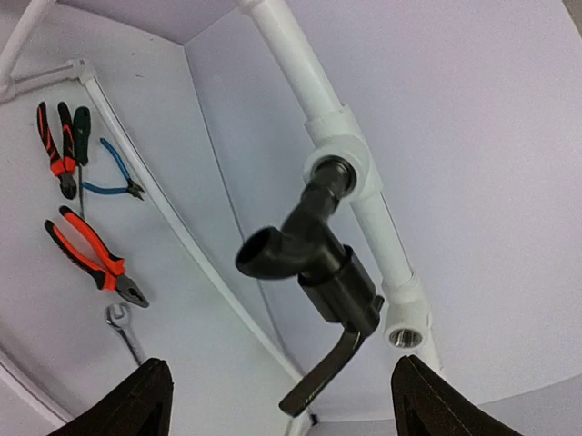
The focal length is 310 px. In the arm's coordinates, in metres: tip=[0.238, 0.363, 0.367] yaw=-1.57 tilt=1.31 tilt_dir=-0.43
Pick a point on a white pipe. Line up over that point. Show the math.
White pipe: pixel (275, 22)
Going straight down, the gripper lands at: (25, 362)
Offset right in the image: about -0.031 m (as if seen from straight overhead; perspective puts the point's pixel right of the landing spot)
Offset up in the image: about 0.191 m
Image right, in the arm's axes = (cos(yaw), sin(yaw)) = (cos(-1.57), sin(-1.57)) = (0.001, -1.000)
Image up, in the arm's axes = (-sin(yaw), cos(yaw)) = (1.000, 0.001)
Move = offset right * image right + offset up * image up = -0.031 * (0.001, -1.000) + 0.191 * (1.000, 0.001) = (0.191, 0.031) m
Target = tip + move = (0.238, 0.363) + (0.191, 0.031) = (0.429, 0.394) m
Length of the move = sqrt(0.191^2 + 0.031^2) = 0.193 m
Already lined up (within 0.02 m)? 0.193 >= 0.02, so no
